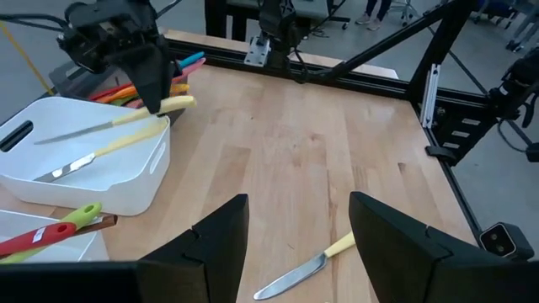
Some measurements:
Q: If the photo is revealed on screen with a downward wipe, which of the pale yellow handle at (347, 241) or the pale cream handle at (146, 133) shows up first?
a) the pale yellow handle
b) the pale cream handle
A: b)
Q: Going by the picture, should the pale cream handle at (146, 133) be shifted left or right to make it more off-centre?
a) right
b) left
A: b)
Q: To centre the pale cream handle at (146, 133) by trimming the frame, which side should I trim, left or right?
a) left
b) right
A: b)
